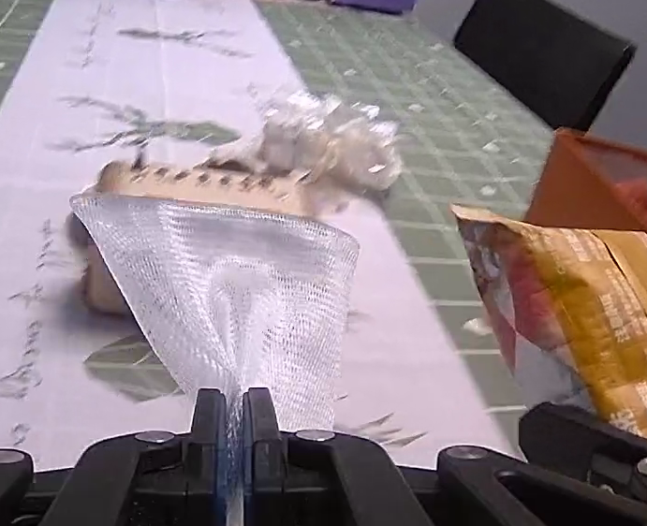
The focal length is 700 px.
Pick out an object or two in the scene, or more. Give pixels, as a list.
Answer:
- crumpled clear wrapper [330, 142]
- white mesh net [227, 290]

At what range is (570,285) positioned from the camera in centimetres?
18.7

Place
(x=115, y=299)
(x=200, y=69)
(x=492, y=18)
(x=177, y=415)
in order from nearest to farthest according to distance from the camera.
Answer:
(x=177, y=415) < (x=115, y=299) < (x=200, y=69) < (x=492, y=18)

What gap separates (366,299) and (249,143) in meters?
0.214

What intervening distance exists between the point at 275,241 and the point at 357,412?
0.522ft

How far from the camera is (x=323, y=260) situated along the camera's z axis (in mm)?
203

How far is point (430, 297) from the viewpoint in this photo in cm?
44.1

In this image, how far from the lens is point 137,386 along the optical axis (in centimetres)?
31.6

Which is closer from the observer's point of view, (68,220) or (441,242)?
(68,220)

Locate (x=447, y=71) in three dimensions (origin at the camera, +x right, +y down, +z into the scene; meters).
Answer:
(0.171, -0.257, 0.919)

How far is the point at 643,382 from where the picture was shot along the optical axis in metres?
0.168

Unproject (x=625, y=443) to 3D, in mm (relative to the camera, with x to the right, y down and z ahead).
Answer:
(70, 41, 146)

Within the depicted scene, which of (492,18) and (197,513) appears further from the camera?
(492,18)

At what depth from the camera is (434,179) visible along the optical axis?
1.961 ft

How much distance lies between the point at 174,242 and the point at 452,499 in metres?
0.124

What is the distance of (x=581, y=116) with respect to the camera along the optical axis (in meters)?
0.815

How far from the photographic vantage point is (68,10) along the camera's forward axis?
2.692 ft

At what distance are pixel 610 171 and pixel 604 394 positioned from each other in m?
0.297
